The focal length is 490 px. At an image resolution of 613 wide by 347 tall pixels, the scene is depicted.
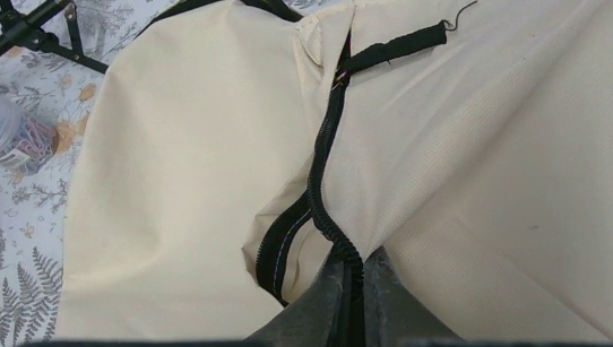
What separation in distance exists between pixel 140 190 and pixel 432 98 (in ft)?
0.679

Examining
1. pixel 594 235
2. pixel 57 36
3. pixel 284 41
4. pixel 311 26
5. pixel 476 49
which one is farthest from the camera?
pixel 57 36

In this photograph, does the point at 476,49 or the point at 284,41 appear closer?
the point at 476,49

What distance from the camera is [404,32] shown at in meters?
0.207

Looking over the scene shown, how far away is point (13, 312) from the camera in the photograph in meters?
0.447

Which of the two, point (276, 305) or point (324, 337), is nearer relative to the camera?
point (324, 337)

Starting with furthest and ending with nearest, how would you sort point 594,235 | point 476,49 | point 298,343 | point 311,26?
point 311,26 > point 594,235 > point 476,49 > point 298,343

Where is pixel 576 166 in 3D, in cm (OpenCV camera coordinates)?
(12.6, -0.3, 21.5)

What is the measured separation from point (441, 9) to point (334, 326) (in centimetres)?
16.2

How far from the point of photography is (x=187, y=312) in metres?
0.289

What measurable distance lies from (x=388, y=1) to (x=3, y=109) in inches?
15.86

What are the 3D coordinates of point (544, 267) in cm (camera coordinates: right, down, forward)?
(11.0, 4.3, 21.4)

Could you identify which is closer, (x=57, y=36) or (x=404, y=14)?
(x=404, y=14)

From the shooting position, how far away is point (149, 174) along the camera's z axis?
318mm

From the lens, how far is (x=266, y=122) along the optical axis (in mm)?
304

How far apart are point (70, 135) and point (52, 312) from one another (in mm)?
174

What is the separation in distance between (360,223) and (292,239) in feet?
0.368

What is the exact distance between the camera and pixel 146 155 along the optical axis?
1.048ft

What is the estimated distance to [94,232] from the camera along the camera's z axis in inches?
12.15

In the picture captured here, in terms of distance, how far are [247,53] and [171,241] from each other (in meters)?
0.125

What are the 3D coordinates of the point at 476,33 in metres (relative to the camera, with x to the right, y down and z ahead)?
(0.068, -0.056, 0.191)

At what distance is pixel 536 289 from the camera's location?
0.212 m

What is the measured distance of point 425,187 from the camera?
15.9 centimetres
